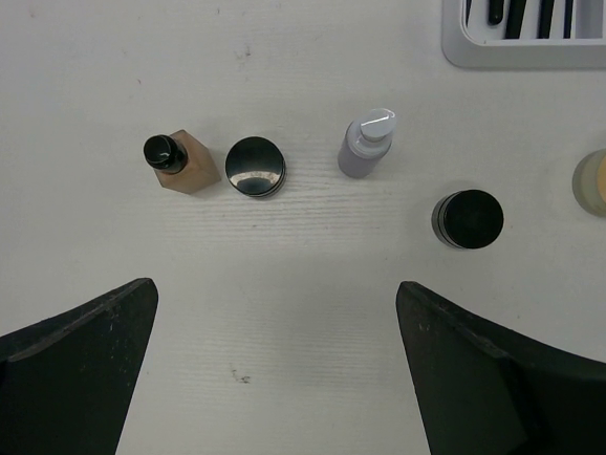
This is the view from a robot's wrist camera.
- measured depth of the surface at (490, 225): 12.0 in
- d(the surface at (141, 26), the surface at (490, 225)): 12.8 in
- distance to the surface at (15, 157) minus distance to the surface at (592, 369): 10.9 in
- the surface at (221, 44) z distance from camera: 13.5 in
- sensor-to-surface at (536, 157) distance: 13.3 in
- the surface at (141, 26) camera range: 13.6 in
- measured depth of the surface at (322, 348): 13.3 in
